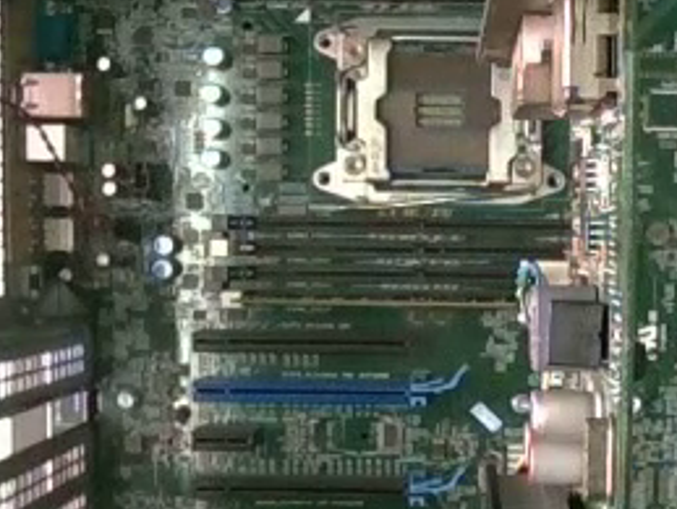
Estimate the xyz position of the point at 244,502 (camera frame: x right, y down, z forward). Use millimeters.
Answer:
(-39, 104, 436)

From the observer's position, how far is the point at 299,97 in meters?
0.431

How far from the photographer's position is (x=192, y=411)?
0.438 metres

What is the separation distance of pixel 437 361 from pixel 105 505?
152 millimetres

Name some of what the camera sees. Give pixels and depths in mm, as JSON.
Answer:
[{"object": "bare processor socket", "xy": [409, 110], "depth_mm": 424}, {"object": "motherboard", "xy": [304, 264], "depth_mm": 430}]

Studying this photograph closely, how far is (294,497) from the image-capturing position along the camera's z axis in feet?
1.419

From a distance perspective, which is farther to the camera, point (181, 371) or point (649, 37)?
point (181, 371)

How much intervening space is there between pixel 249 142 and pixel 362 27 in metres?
0.066

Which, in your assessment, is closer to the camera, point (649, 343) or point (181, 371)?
point (649, 343)

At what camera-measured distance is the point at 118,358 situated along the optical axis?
443 millimetres

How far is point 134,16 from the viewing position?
441mm

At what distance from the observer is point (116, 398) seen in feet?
1.455

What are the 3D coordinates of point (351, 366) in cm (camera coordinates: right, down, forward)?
(0.6, 4.7, 42.8)

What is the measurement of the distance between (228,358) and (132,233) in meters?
0.065

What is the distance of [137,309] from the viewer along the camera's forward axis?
0.442 m

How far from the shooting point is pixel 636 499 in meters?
0.415

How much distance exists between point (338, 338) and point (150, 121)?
0.118 m
